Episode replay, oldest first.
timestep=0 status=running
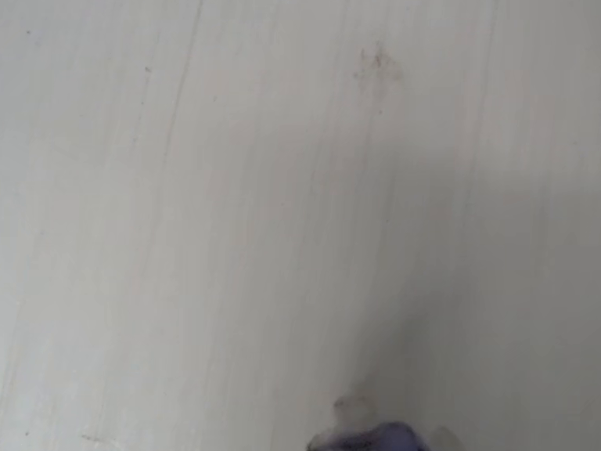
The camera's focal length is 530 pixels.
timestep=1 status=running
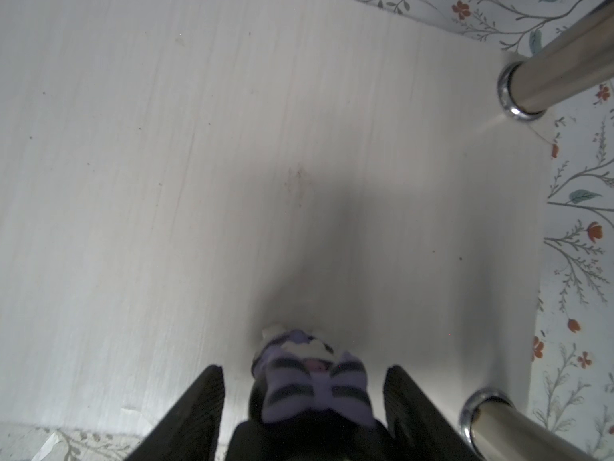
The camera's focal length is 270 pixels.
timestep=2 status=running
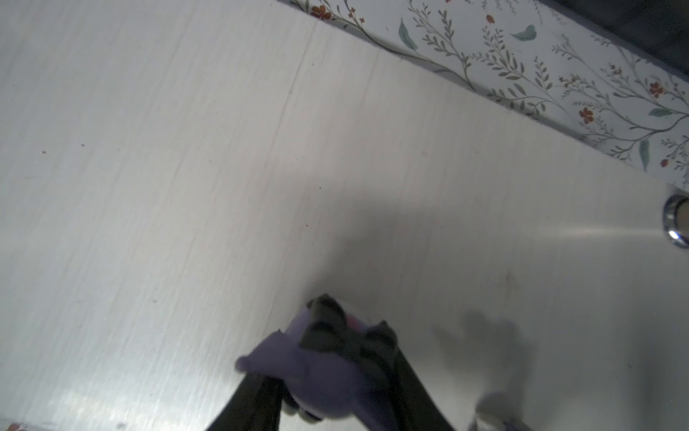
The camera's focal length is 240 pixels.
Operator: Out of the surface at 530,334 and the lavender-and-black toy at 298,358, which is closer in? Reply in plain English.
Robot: Comparing the surface at 530,334 with the lavender-and-black toy at 298,358, the nearer to the camera is the lavender-and-black toy at 298,358.
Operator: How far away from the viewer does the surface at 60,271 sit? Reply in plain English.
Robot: From where the picture was taken, the surface at 60,271 is about 98 millimeters away.
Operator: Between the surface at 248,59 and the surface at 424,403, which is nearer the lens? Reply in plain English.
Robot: Looking at the surface at 424,403 and the surface at 248,59, the camera sits closer to the surface at 424,403.
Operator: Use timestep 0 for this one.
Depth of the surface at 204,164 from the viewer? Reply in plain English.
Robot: The surface at 204,164 lies at roughly 139 millimeters from the camera.
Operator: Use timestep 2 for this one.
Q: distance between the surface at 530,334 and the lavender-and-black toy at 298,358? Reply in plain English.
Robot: The Euclidean distance from the surface at 530,334 to the lavender-and-black toy at 298,358 measures 128 millimeters.
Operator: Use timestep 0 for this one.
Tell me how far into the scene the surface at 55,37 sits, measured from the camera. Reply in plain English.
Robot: Along the camera's viewing axis, the surface at 55,37 is 143 millimeters out.
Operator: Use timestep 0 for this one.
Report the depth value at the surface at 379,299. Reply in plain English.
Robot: Looking through the camera, the surface at 379,299 is about 135 millimeters away.
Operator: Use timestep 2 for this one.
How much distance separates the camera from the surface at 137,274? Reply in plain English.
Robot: Measured from the camera, the surface at 137,274 is 102 millimeters away.
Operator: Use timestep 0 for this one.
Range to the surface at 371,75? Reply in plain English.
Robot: In camera coordinates, the surface at 371,75 has a depth of 143 millimeters.
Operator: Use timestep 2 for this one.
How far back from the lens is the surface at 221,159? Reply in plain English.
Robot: The distance between the lens and the surface at 221,159 is 111 millimeters.
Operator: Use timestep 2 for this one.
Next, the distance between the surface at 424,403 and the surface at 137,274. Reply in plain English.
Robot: The surface at 424,403 and the surface at 137,274 are 115 millimeters apart.
